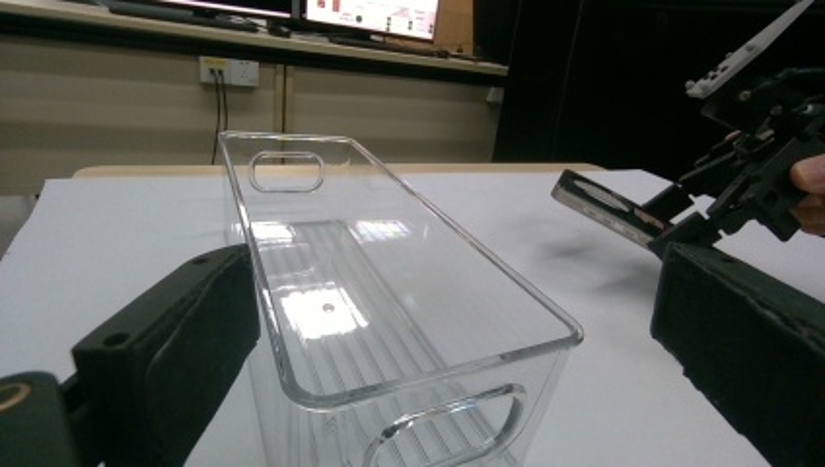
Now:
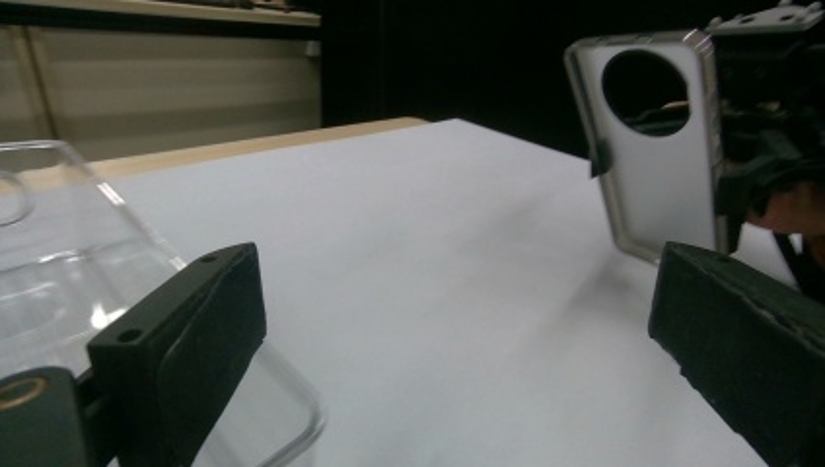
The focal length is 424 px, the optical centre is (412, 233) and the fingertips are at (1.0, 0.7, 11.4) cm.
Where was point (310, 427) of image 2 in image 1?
[573, 333]
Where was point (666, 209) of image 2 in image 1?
out of view
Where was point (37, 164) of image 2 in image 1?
[334, 152]
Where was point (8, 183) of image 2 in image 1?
[313, 163]
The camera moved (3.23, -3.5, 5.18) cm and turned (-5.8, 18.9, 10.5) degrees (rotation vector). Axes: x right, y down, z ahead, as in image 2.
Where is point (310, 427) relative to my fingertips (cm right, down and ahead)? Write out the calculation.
Same point in image 1: (573, 333)
Lens distortion: small
Corrected for the turn = (573, 333) rotated by (5.8, -18.9, -10.5) degrees = (436, 267)
Parallax in y = 267 - 427 = -160 px
Pixels from centre = 267 - 233 = 34 px
Depth = (focal length * move down - pixels from centre * move ahead) / parallax = (424 * (-3.5) - 34 * 5.18) / (-160) = (-1484 - 176.12) / (-160) = -1660.12 / (-160) = 10.4 cm
Right of the camera = (x - centre x) * depth / focal length = (310 - 412) * 10.4 / 424 = -2.5 cm
Down from the camera = (y - centre y) * depth / focal length = (427 - 233) * 10.4 / 424 = 4.8 cm
Offset = (right, down, depth) - fingertips = (-2.5, 4.8, 10.4) - (1.0, 0.7, 11.4) = (-3.5, 4.1, -1.0) cm
Is that point where the fingertips would close? no
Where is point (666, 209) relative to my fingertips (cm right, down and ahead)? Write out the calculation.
Same point in image 1: out of view, so can't triangulate
Depth by eye ≈ 25.9 cm
Right of the camera = (x - centre x) * depth / focal length = (666 - 412) * 25.9 / 424 = 15.5 cm
Down from the camera = (y - centre y) * depth / focal length = (209 - 233) * 25.9 / 424 = -1.5 cm
Offset = (right, down, depth) - fingertips = (15.5, -1.5, 25.9) - (1.0, 0.7, 11.4) = (14.5, -2.2, 14.5) cm
Is that point where the fingertips would close? no
